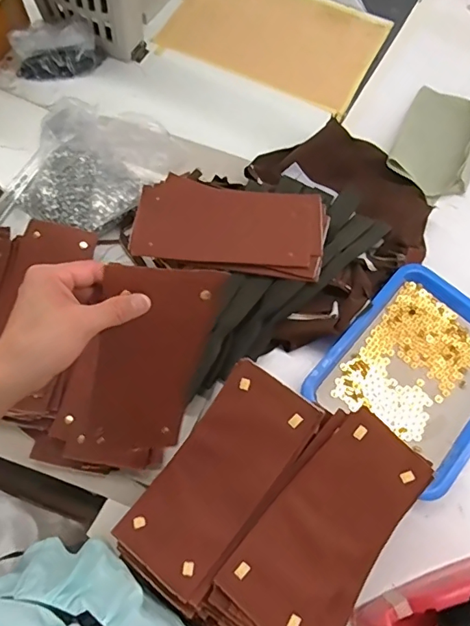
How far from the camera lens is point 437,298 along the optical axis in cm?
72.7

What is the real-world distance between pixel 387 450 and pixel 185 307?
0.949ft

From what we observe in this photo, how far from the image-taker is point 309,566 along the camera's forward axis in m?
0.532

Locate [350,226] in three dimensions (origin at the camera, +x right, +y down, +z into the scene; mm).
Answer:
(175, -131, 747)

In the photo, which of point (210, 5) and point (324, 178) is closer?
point (324, 178)

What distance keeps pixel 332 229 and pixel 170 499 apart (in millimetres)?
435

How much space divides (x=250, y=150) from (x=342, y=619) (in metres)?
0.719

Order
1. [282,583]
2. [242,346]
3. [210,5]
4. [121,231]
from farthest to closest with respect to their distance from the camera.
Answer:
1. [210,5]
2. [121,231]
3. [242,346]
4. [282,583]

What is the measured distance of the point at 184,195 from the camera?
0.724 meters

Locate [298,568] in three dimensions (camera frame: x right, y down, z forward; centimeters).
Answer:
(6.9, 27.5, 53.0)

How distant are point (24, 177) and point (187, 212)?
0.294 metres

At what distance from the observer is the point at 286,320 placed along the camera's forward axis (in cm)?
69.5

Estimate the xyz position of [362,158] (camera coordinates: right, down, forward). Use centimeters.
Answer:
(19.8, -24.1, 76.6)

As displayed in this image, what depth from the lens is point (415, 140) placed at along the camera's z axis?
78.3 cm

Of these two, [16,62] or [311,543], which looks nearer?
[311,543]

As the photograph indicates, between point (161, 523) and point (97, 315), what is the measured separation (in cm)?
27.5

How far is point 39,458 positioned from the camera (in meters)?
0.658

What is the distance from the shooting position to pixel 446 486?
614 millimetres

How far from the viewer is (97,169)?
30.15 inches

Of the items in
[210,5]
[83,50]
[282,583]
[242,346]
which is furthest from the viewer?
[210,5]

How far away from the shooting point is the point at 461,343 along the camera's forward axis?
0.706 m

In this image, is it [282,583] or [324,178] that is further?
[324,178]

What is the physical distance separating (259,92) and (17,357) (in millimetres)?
669
